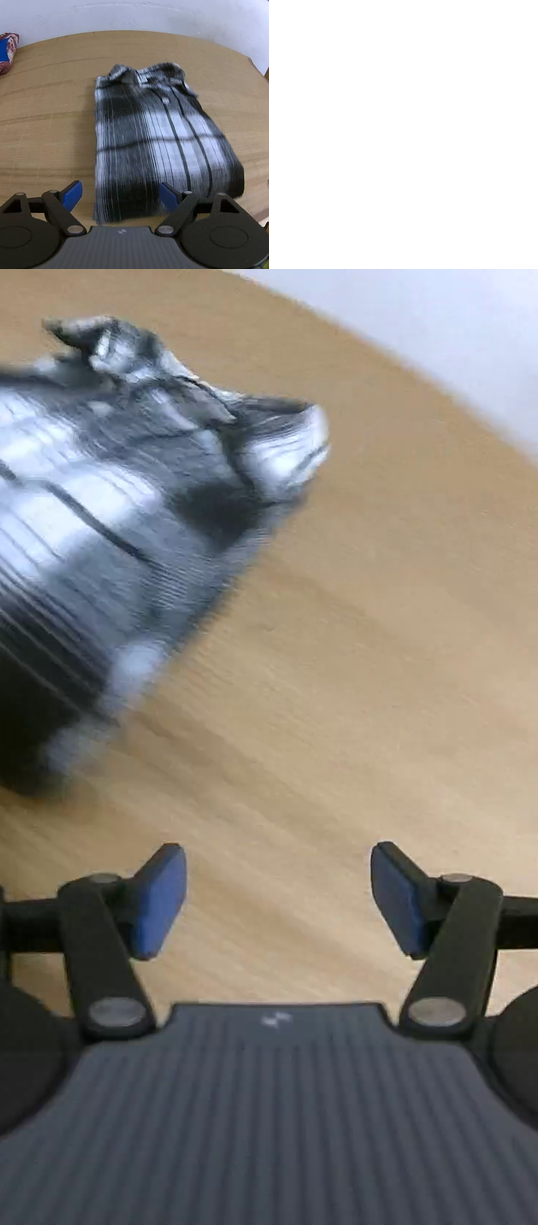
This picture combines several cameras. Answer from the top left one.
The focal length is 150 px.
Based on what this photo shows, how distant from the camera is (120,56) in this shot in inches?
18.78

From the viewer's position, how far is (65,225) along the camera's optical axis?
0.057 meters

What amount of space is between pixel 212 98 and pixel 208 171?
0.934ft

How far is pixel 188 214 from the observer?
6.9cm

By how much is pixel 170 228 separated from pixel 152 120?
0.177 m

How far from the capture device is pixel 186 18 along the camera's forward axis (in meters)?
0.587

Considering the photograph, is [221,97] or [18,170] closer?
[18,170]

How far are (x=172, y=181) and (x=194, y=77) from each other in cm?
38.6

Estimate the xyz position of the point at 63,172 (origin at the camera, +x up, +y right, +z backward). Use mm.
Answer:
(-63, -118, -238)

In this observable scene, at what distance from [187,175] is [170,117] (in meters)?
0.095

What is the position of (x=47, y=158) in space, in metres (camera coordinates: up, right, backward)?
(-0.041, -0.158, -0.249)

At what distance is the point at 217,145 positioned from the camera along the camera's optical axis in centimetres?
20.4

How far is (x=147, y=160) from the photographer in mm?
184

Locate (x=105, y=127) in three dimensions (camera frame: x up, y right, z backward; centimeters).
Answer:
(1.1, -4.3, -22.8)

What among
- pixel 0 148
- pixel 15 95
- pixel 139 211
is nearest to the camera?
pixel 139 211

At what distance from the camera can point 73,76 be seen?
15.66 inches

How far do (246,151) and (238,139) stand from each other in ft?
0.113

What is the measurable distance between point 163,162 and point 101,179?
0.253 feet

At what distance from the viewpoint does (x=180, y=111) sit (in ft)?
0.802

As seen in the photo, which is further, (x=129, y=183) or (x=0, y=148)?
(x=0, y=148)

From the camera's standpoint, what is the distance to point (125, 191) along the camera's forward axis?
168 mm

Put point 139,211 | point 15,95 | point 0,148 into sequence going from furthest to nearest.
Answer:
point 15,95, point 0,148, point 139,211

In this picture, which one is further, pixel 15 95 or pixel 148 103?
pixel 15 95
